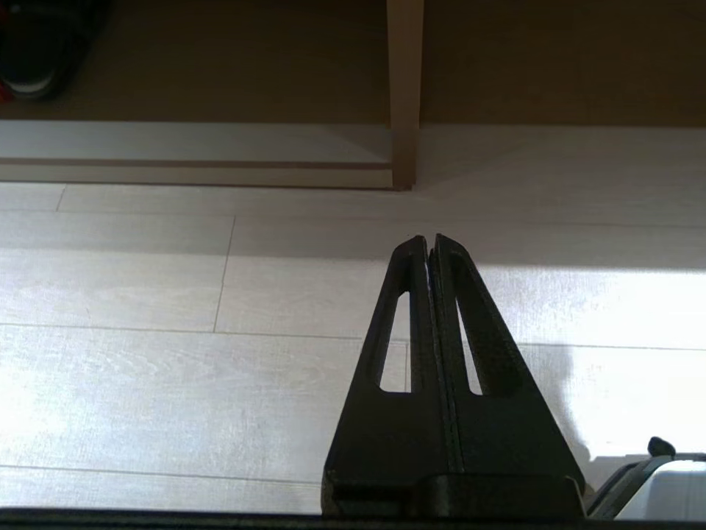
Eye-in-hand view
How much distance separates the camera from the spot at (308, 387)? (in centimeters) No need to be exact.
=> 68 centimeters
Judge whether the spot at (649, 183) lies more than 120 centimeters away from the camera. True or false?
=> false
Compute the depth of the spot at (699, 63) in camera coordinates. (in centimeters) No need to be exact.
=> 81 centimeters
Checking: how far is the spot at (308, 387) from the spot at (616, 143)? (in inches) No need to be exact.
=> 25 inches
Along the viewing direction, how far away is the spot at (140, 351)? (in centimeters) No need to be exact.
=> 73 centimeters
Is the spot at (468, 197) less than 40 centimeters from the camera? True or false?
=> false
